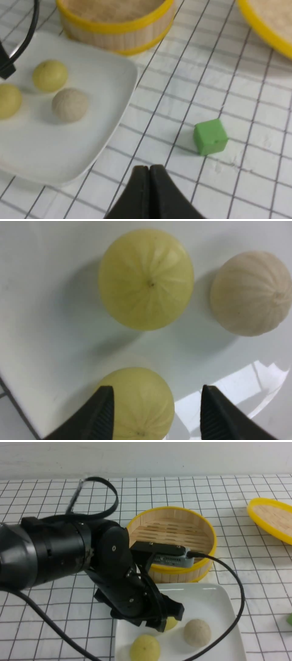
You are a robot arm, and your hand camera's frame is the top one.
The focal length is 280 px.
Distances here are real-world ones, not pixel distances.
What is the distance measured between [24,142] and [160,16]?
0.966 ft

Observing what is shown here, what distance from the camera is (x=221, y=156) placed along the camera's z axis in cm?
39.0

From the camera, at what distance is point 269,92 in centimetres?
45.0

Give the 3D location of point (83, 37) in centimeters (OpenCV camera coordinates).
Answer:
(-10.7, -12.3, 46.8)

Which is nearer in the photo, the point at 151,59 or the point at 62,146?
the point at 62,146

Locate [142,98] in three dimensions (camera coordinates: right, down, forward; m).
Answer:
(-0.007, -0.018, 0.447)

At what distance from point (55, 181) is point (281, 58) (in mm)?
417

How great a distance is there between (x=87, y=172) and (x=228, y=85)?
262 millimetres

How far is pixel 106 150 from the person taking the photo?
398 millimetres

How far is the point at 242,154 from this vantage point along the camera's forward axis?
39.1cm

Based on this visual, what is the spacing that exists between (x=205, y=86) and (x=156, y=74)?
82mm

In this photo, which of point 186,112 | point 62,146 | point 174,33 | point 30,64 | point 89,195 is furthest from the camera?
point 174,33

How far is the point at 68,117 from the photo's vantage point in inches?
15.42

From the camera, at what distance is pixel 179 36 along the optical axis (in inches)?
20.57

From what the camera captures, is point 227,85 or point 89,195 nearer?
point 89,195

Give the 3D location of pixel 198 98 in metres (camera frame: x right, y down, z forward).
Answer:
(0.084, -0.017, 0.446)

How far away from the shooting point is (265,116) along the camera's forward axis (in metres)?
0.426

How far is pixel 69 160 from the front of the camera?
0.381m

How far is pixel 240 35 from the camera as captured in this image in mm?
520

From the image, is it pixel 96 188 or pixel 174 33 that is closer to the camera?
pixel 96 188

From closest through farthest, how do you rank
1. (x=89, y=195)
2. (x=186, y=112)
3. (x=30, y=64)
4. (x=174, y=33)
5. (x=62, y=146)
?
(x=89, y=195), (x=62, y=146), (x=186, y=112), (x=30, y=64), (x=174, y=33)

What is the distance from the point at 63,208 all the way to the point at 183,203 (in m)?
0.310

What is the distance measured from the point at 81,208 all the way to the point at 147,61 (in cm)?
26.7
